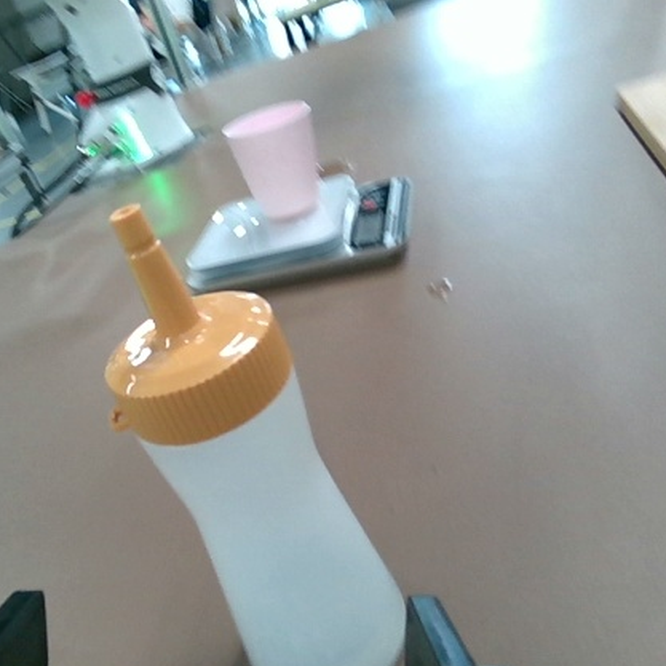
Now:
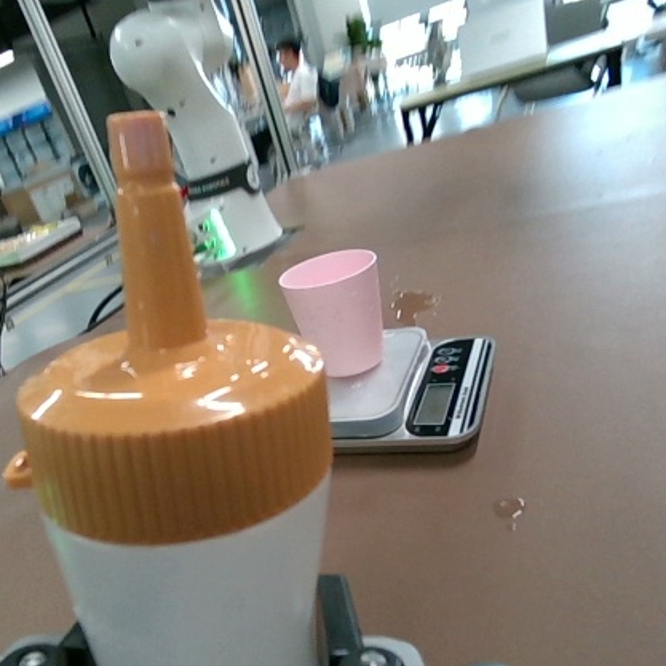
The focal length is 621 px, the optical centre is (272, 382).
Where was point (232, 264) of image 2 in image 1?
[148, 166]
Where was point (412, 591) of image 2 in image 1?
[375, 348]
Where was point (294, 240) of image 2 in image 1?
[205, 141]
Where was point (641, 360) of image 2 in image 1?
[526, 180]
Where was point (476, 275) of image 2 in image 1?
[383, 142]
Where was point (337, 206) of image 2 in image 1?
[240, 107]
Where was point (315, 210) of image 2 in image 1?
[218, 114]
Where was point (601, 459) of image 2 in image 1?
[504, 245]
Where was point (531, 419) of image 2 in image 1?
[446, 231]
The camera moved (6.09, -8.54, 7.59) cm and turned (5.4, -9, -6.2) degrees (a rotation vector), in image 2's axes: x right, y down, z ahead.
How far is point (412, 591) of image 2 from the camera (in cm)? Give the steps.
Same point in image 1: (375, 348)
Lens distortion: small
Without the rotation = (375, 348) rotated by (-5.4, 9, 6.2) degrees = (479, 424)
Parallax in y = 424 − 591 = -167 px
Pixels from centre = 424 − 382 = 42 px
Depth = (focal length × move down − pixels from centre × move ahead) ÷ parallax = (621 × (-8.54) − 42 × 7.59) ÷ (-167) = (-5303.34 − 318.78) ÷ (-167) = -5622.12 ÷ (-167) = 33.7 cm
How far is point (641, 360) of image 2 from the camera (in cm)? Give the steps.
Same point in image 1: (526, 180)
Lens distortion: small
Without the rotation = (526, 180) rotated by (-5.4, 9, 6.2) degrees = (660, 264)
Parallax in y = 264 − 360 = -96 px
Pixels from centre = 264 − 382 = -118 px
Depth = (focal length × move down − pixels from centre × move ahead) ÷ parallax = (621 × (-8.54) − (-118) × 7.59) ÷ (-96) = (-5303.34 − (-895.62)) ÷ (-96) = -4407.72 ÷ (-96) = 45.9 cm
